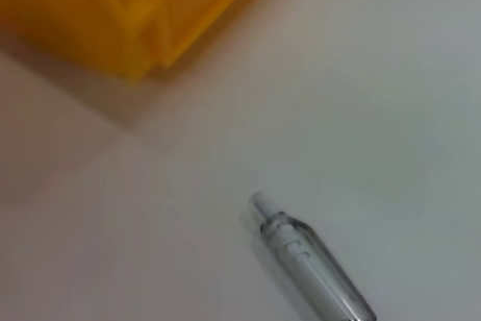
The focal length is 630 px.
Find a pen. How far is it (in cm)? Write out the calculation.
Pixel: (293, 241)
Endpoints: (317, 310), (352, 284)
Span in pixels = √((352 - 317)² + (310 - 284)²) = 44 px
Physical span ≈ 1.5 cm
Depth = focal length × physical span / span in pixels = 630 × 1.5 / 44 = 21.5 cm
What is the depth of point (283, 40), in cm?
27.8
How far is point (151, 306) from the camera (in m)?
0.21
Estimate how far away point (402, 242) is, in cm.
23.3
